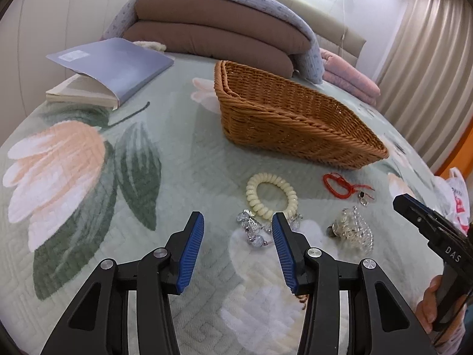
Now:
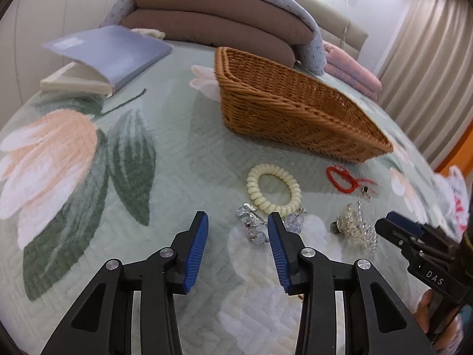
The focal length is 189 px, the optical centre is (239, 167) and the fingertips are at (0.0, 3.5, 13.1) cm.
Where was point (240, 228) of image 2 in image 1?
[240, 232]
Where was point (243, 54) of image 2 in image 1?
[242, 67]
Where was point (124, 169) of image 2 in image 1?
[131, 179]
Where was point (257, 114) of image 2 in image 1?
[255, 126]
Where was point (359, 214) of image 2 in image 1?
[354, 218]
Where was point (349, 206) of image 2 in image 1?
[344, 210]
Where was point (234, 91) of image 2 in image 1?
[232, 106]
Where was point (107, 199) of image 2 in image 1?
[116, 206]
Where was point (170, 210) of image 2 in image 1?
[174, 217]
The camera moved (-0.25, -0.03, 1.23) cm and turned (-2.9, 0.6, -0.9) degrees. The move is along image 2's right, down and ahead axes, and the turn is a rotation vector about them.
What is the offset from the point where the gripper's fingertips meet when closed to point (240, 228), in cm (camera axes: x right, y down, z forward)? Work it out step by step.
In image 1: (240, 232)
Lens distortion: small
Without the rotation = (240, 232) rotated by (2.9, -0.6, 0.9) degrees = (237, 221)
Disparity in y = 221 - 228 = -7 px, too small to triangulate
Depth ≈ 13.5 cm
Right of the camera = (x - centre x) * depth / focal length = (240 - 239) * 13.5 / 189 = 0.1 cm
Down from the camera = (y - centre y) * depth / focal length = (228 - 167) * 13.5 / 189 = 4.4 cm
From the fingertips = (right, down, depth) - fingertips = (0.1, 4.4, 13.5) - (0.0, 3.5, 13.1) = (0.1, 0.9, 0.4) cm
If I closed now, would that point be between the fingertips? maybe
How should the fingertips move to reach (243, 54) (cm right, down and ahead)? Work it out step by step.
In image 1: (242, 67)
Lens distortion: too large to triangulate
Depth ≈ 27.1 cm
Right of the camera ≈ 0.7 cm
Down from the camera ≈ -18.6 cm
From the fingertips = (right, down, depth) - fingertips = (0.7, -18.6, 27.1) - (0.0, 3.5, 13.1) = (0.7, -22.1, 14.0) cm
If I closed now, would that point be between the fingertips? no
